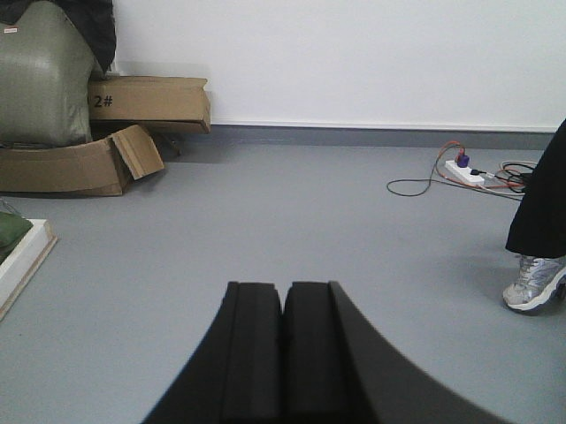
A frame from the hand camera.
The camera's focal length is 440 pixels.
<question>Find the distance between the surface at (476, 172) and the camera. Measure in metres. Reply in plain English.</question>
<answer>I'd estimate 2.09 meters.</answer>
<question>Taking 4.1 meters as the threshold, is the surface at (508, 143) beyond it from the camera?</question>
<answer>Nope.</answer>
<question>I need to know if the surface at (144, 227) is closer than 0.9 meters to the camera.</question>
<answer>Nope.</answer>
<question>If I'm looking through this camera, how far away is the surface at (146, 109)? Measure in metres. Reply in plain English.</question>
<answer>Close to 1.97 meters.</answer>
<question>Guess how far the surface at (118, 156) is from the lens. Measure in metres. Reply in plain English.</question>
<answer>I'd estimate 1.86 meters.</answer>
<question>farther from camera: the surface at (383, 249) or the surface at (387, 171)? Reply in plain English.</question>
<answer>The surface at (387, 171).</answer>
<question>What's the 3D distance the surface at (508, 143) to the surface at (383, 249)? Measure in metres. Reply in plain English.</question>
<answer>Somewhere around 1.21 meters.</answer>
